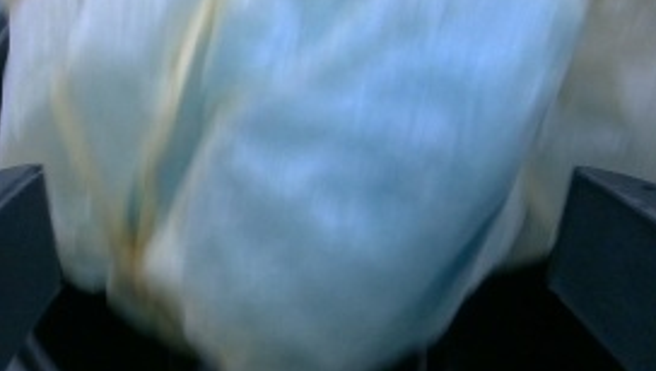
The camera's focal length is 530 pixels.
distance from camera to the spot at column 15, row 304? Answer in a sentence. It's 0.074 meters away.
Less than 0.06 meters from the camera: is that where the spot at column 37, row 234 is? True or false? false
What distance separates the spot at column 18, row 196 from the camera? Answer in a sentence. I'd estimate 0.075 meters.
Work out how far the spot at column 15, row 304 is from the spot at column 3, row 222. Tell me briefly. Around 0.013 meters, point to point.
Range to the spot at column 592, row 273? Tell me briefly. Looks like 0.089 meters.
Given 0.2 meters, is the spot at column 649, row 369 nearer the camera than that? True or false? true
Guess how far the spot at column 3, row 222 is from the lens. Tell me briefly. Approximately 0.071 meters.
